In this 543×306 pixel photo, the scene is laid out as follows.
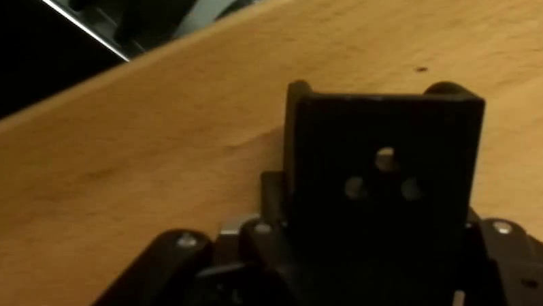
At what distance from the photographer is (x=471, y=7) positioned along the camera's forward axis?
6.16 inches

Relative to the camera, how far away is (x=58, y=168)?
6.90 inches

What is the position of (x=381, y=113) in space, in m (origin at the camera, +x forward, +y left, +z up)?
(0.117, -0.026, 0.009)

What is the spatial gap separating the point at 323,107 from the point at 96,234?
0.355 feet

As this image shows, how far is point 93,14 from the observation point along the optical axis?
11.66 inches

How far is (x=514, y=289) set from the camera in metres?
0.10

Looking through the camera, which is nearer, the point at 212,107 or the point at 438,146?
the point at 438,146

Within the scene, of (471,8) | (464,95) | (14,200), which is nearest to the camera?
(464,95)

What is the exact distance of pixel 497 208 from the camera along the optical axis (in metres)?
0.18

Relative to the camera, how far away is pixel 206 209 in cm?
17.9

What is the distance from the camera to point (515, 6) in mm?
156

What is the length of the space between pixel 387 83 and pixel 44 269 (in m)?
0.14

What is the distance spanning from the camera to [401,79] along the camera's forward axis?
164mm

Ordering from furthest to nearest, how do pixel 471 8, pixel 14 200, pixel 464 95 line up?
pixel 14 200 → pixel 471 8 → pixel 464 95

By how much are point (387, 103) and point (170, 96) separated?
79 mm

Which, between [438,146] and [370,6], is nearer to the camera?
[438,146]

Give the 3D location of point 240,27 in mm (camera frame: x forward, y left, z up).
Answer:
(159, 10, 40)

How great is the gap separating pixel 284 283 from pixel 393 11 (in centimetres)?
9.9

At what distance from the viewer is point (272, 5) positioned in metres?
0.16

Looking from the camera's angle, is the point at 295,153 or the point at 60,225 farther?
the point at 60,225

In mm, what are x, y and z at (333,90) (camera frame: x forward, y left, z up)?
(165, -20, 21)

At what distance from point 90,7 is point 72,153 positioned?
6.08 inches
